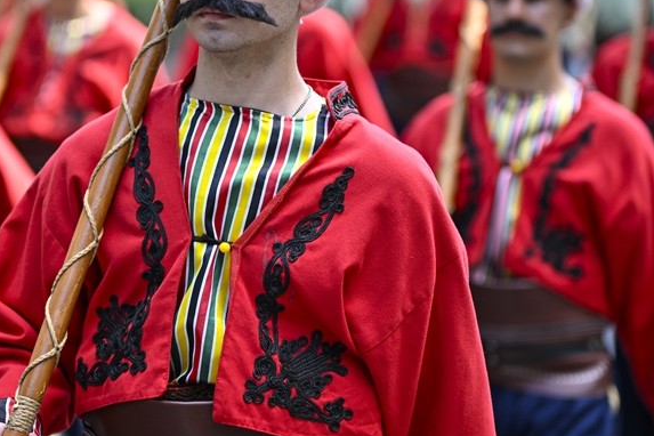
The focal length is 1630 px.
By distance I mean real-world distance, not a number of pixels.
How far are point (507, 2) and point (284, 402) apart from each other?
208cm

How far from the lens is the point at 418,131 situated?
4691 millimetres

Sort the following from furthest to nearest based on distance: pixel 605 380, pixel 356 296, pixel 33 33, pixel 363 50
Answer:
pixel 363 50, pixel 33 33, pixel 605 380, pixel 356 296

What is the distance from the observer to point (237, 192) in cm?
288

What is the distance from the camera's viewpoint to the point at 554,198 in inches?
168

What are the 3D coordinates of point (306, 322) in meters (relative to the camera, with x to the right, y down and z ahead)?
(-0.04, 0.18, 2.84)

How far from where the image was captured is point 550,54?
450 cm

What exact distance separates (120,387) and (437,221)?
64 cm

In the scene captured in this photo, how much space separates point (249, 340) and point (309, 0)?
2.15ft

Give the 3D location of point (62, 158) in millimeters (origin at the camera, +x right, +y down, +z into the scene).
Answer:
(-494, -112, 3025)

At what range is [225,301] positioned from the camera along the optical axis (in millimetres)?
2852

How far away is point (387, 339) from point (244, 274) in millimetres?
275

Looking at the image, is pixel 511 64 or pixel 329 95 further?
pixel 511 64

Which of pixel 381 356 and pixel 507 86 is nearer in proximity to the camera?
pixel 381 356

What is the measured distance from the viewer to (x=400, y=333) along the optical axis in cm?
287

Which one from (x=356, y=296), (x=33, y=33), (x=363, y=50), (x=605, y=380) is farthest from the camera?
(x=363, y=50)

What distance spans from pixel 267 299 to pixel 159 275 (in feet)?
0.69

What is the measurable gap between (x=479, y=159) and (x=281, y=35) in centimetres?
158

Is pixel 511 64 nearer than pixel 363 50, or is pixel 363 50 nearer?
pixel 511 64

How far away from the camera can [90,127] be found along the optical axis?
3.09 meters

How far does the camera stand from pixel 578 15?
472cm

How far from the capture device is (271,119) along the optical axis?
2947 millimetres

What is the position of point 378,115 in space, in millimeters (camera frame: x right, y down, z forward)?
(230, -459, 7360)
